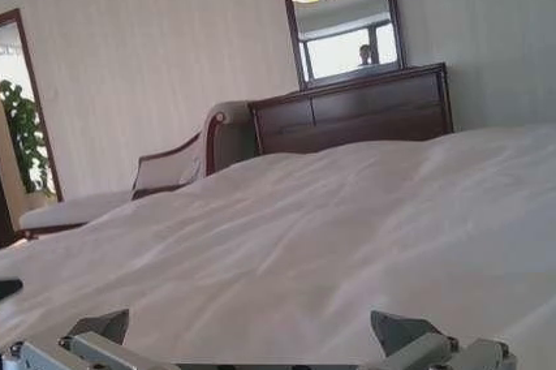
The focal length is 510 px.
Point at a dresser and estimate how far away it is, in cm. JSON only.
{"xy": [403, 104], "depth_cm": 284.0}
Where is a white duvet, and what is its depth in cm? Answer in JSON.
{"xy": [509, 235], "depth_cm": 44.2}
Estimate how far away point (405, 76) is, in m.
2.803
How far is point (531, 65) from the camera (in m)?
2.971
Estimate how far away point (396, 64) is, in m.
3.239
